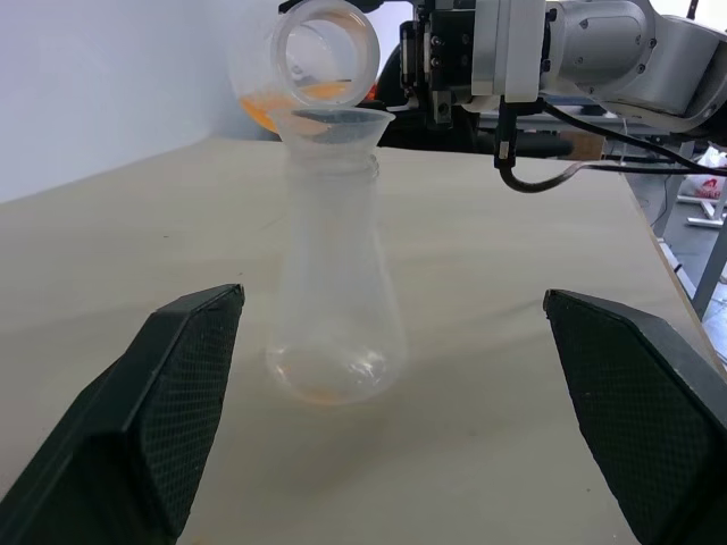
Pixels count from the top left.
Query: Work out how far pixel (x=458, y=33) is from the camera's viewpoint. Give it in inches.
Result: 8.5 inches.
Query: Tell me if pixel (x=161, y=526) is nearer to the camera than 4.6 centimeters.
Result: No.
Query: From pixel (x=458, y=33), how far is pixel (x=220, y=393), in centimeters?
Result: 20.6 centimeters.
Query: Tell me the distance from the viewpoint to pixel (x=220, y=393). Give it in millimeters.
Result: 85 millimeters.
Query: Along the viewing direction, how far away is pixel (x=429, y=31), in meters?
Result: 0.218 meters.
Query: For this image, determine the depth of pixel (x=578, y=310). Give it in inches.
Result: 3.5 inches.
